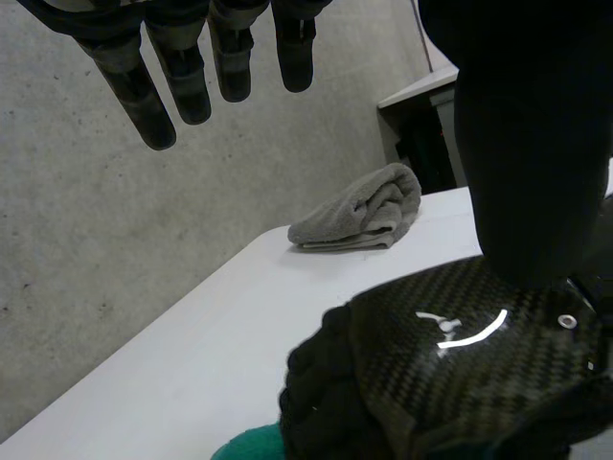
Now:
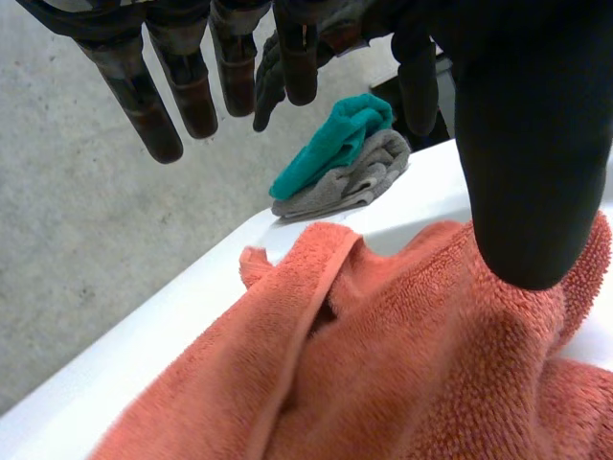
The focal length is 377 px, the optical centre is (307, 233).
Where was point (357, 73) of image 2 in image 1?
[367, 93]
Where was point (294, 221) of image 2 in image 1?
[311, 252]
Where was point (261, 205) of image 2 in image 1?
[270, 223]
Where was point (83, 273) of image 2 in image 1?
[104, 287]
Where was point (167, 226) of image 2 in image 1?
[183, 242]
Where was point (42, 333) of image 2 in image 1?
[63, 345]
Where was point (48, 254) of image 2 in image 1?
[72, 268]
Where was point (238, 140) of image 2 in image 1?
[254, 157]
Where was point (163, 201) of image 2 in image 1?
[181, 217]
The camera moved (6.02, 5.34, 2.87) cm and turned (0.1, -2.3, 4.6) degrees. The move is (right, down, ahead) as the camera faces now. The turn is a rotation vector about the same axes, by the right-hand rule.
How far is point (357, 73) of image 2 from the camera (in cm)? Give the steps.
In image 1: (367, 93)
Lens distortion: small
With the camera's turn undone = (367, 93) rotated by (-0.1, 2.3, -4.6) degrees = (371, 88)
Shift in y = 88 − 73 = 15 px
Pixels from centre = 88 − 233 = -145 px
Depth = (focal length × move down − pixels from centre × move ahead) / shift = (377 × 5.34 − (-145) × 2.87) / 15 = (2013.18 − (-416.15)) / 15 = 2429.33 / 15 = 162.0 cm
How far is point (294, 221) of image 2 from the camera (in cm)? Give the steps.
In image 1: (311, 252)
Lens distortion: small
With the camera's turn undone = (311, 252) rotated by (-0.1, 2.3, -4.6) degrees = (328, 252)
Shift in x = 328 − 294 = 34 px
Pixels from centre = 328 − 307 = 21 px
Depth = (focal length × move right − pixels from centre × move ahead) / shift = (377 × 6.02 − 21 × 2.87) / 34 = (2269.54 − 60.27) / 34 = 2209.27 / 34 = 65.0 cm
